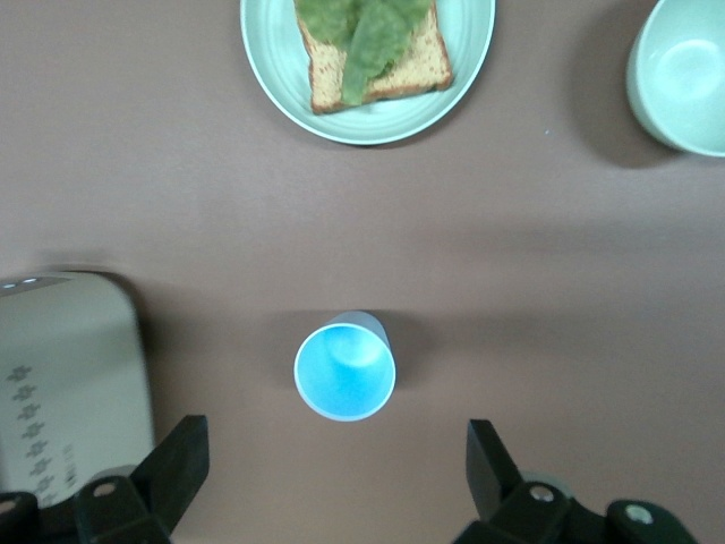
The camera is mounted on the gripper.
Camera distance of the spot at (685, 317)? Give it in millimeters. Answer: 382 millimeters
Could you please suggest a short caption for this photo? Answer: Tabletop with tableware and a robot gripper
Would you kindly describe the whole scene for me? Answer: A plain greyish-brown surface is seen from above, with a small blue cup near the middle and a pale green plate at the top holding bread and green leaves. A pale green bowl sits at the upper right, and a whitish object with rounded corners and a column of dark marks is at the lower left. Two black gripper fingers reach in from the bottom edge.
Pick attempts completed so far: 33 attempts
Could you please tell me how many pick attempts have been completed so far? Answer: 33 attempts
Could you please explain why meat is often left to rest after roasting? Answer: Resting helps the meat keep more of its juices when it is cut.
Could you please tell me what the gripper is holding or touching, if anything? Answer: Nothing that can be seen
